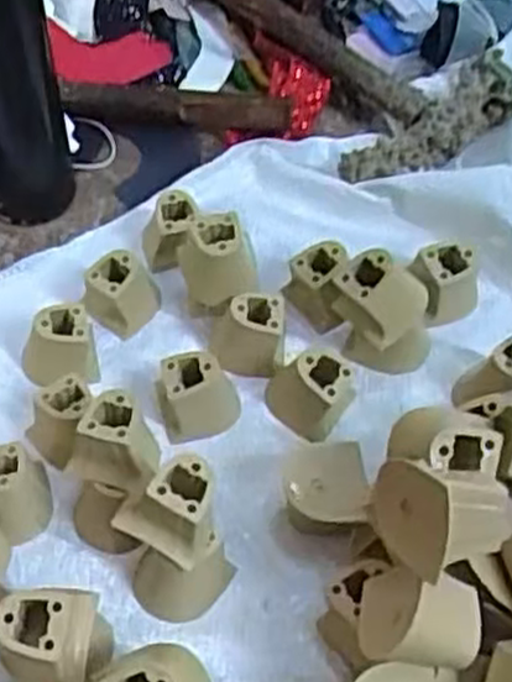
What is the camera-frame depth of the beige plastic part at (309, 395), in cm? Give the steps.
Edge pixels: (339, 357), (284, 426)
Actual span parallel to the image plane ~ 4.9 cm
Span in the image = sqrt((339 - 284)**2 + (426 - 357)**2) = 88 px
Focal length ~ 910 px
Distance = focal length * actual span / span in the image = 910 * 4.9 / 88 = 50.7 cm
